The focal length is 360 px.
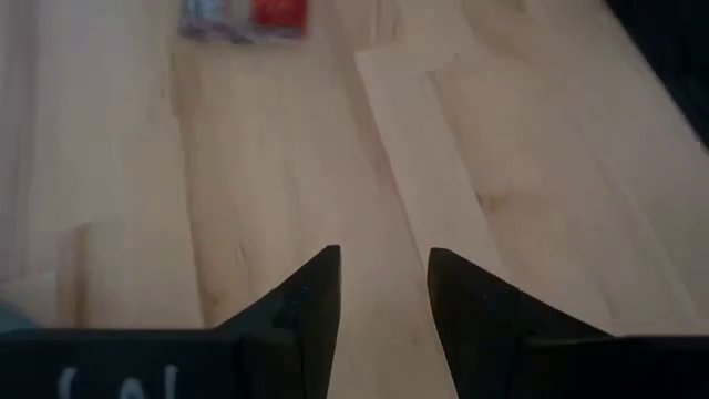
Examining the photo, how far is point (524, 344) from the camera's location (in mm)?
58

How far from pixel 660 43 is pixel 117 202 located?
1.308 ft

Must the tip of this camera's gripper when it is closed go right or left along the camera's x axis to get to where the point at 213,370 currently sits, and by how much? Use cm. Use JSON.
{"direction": "left", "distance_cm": 2.4}

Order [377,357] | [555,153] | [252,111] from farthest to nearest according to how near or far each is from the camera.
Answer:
[252,111], [555,153], [377,357]

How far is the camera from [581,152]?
0.236m

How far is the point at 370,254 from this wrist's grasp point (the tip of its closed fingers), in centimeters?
11.6

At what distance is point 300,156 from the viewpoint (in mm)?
250

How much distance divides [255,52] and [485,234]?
220 mm

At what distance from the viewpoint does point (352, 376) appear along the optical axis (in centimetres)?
20.3

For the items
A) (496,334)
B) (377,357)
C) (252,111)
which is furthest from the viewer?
(252,111)

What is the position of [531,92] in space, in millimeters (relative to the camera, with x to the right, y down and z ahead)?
(124, -79, 253)

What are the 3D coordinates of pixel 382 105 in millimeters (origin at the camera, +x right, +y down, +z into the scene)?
(18, -70, 258)

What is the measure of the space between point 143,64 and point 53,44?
0.090 m

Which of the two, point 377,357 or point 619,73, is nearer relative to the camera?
point 377,357

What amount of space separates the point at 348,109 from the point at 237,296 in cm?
14.8

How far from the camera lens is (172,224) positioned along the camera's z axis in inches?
9.48

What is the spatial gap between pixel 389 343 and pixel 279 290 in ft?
0.492

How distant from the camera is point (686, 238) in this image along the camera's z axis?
21.4 cm

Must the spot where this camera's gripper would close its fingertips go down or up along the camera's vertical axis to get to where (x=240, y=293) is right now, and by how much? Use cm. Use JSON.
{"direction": "down", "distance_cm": 3.7}

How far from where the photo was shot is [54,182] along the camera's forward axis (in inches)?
10.17

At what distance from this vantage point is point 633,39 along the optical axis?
0.261 metres

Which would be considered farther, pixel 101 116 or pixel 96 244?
pixel 101 116

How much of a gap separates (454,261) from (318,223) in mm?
148

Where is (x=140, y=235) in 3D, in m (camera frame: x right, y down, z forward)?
(-0.146, 0.022, 0.240)

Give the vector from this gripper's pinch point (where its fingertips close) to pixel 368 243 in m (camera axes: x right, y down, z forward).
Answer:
(-0.003, 0.006, 0.118)

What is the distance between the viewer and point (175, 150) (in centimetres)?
25.9

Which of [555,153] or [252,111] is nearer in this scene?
[555,153]
